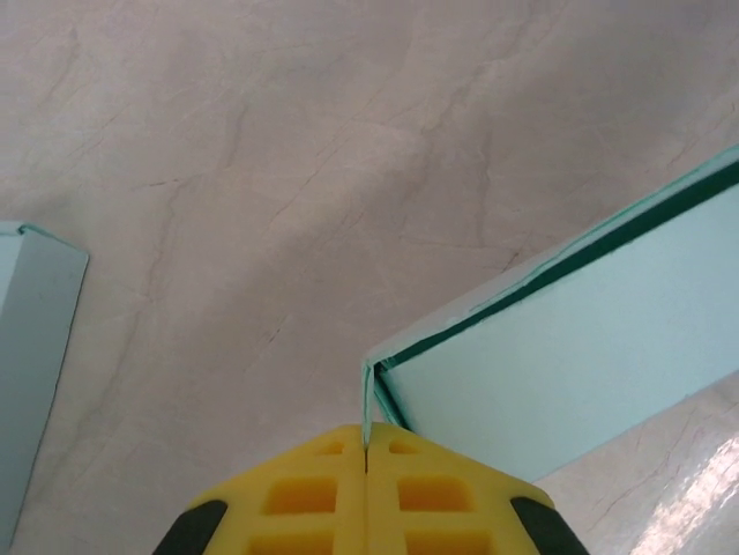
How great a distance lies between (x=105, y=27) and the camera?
0.973ft

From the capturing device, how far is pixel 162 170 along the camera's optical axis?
261mm

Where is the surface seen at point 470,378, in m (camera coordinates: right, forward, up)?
(0.023, 0.096, -0.021)

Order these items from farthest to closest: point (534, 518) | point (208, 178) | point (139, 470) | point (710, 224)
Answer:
point (208, 178) → point (139, 470) → point (710, 224) → point (534, 518)

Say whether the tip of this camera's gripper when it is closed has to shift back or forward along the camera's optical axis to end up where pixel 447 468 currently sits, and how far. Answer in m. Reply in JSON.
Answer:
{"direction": "back", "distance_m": 0.021}

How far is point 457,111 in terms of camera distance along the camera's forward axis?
0.248 metres

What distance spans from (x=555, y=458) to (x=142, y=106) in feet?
0.948

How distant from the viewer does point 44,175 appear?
270 millimetres

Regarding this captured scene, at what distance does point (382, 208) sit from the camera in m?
0.238

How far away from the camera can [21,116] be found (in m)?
0.285

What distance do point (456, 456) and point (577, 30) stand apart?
0.267 meters

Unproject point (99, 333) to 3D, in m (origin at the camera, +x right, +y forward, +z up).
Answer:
(-0.139, 0.238, -0.029)

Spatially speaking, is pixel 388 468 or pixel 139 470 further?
pixel 139 470

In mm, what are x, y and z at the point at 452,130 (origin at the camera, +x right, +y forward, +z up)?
(48, 246, 81)

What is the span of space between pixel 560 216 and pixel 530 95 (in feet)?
0.237

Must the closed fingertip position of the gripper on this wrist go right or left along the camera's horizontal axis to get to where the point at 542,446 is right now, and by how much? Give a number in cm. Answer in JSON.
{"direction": "right", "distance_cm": 3.7}

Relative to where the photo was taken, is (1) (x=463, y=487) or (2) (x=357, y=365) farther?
(2) (x=357, y=365)

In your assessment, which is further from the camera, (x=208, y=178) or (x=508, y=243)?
(x=208, y=178)

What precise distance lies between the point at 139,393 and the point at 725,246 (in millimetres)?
240

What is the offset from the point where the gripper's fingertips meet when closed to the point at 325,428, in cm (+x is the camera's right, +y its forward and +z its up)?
(-1.9, 11.9, -3.5)

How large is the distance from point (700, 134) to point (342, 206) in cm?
18.7

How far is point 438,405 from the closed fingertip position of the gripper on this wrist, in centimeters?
1.8

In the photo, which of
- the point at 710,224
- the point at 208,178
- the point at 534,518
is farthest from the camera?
the point at 208,178

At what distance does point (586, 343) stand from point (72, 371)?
0.245 m

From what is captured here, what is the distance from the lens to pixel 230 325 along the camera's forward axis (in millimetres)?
231

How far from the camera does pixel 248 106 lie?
0.872 feet

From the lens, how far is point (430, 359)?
95 mm
